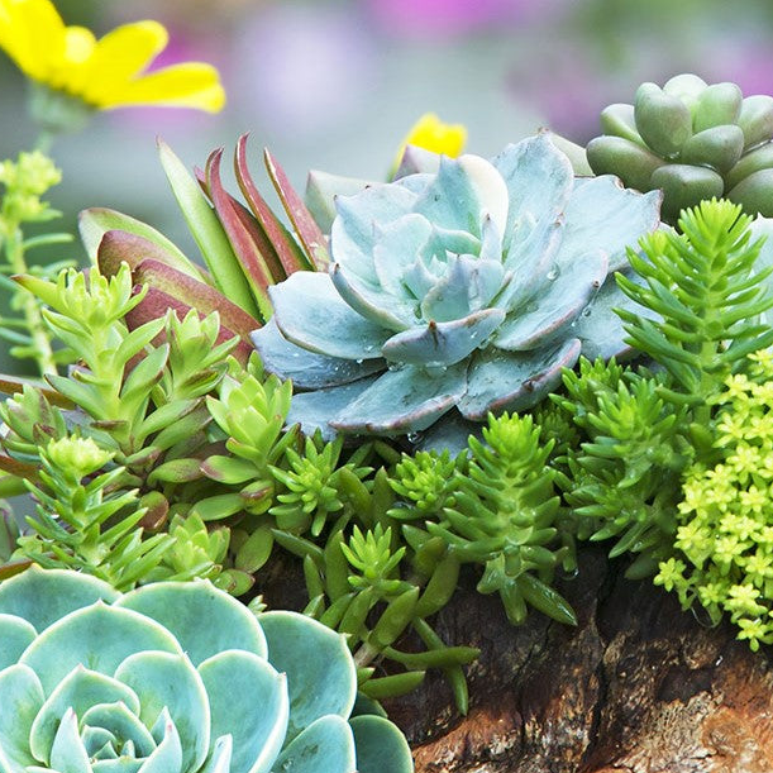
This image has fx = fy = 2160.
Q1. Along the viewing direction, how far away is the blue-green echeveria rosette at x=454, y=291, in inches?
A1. Maybe 16.4 in.

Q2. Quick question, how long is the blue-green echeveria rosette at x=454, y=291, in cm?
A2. Around 8.3 cm long.

